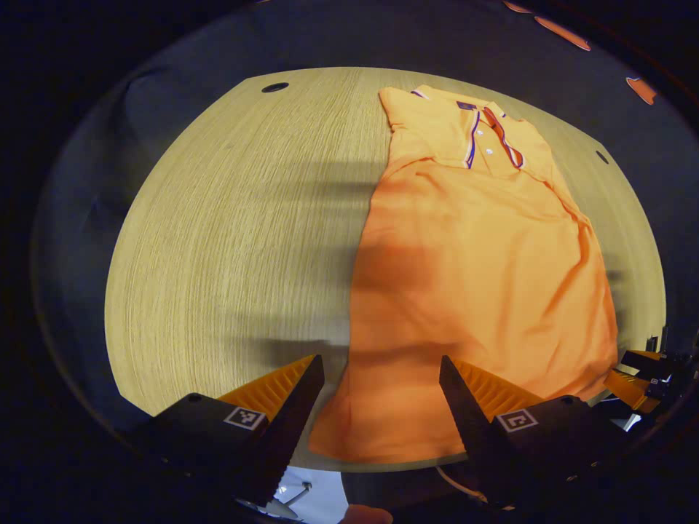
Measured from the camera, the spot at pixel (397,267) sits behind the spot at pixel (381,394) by 36 millimetres.
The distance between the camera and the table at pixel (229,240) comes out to 201 millimetres.
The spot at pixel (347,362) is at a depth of 163 millimetres.
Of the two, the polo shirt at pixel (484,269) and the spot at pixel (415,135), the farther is the spot at pixel (415,135).
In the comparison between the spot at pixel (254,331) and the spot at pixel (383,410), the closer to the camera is the spot at pixel (383,410).
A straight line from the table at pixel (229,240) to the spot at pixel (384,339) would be 170 millimetres long.
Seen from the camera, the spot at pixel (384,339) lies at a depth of 162 millimetres.
